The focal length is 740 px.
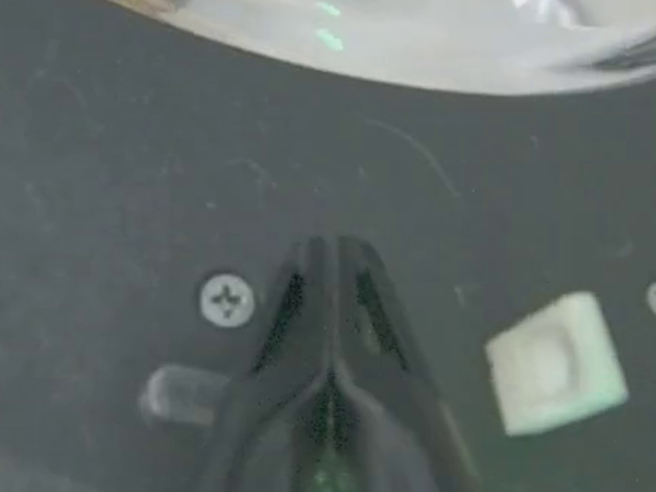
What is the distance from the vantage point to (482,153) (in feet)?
0.459

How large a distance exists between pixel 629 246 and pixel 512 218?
0.025m

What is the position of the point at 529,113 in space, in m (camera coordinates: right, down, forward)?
(0.040, -0.027, 0.148)

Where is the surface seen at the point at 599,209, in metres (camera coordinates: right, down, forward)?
(0.052, -0.007, 0.143)

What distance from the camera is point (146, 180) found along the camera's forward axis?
0.383 ft

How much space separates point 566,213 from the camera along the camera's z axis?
140 millimetres

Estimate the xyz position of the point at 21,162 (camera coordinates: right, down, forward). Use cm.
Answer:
(-4.7, -1.3, 11.2)

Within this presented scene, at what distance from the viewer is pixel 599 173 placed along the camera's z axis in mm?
146

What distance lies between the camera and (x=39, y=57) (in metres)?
0.121

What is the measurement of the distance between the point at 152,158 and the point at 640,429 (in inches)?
3.69

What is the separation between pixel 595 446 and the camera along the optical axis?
0.124 metres

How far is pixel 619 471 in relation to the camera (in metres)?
0.123

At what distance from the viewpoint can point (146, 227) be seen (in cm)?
11.3

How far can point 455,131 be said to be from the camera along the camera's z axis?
0.141 metres
